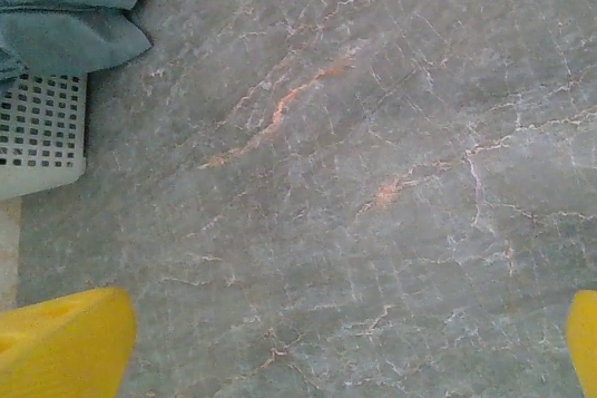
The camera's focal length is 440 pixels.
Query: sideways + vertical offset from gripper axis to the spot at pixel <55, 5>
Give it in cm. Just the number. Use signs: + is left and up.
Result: 27.5, 1.4
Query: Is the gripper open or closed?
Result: The gripper is open, with its two yellow fingers spread wide apart.
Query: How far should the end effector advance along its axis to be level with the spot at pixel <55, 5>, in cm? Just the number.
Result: 35.1
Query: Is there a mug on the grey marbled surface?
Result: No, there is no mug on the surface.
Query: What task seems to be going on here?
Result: The robot may be handling laundry, as there is cloth at a basket near its gripper.
